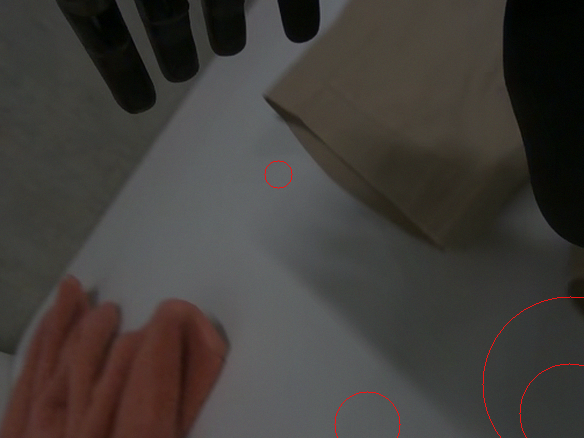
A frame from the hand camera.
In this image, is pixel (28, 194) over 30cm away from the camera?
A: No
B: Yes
B
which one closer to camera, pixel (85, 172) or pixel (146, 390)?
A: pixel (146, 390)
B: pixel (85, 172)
A
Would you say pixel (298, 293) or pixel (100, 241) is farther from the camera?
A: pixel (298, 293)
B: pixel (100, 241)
B
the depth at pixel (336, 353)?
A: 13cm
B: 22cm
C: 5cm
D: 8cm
B
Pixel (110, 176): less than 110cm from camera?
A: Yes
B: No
A
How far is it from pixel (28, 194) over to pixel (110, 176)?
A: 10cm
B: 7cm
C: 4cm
A
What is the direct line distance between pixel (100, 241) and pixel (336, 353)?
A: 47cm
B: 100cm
A
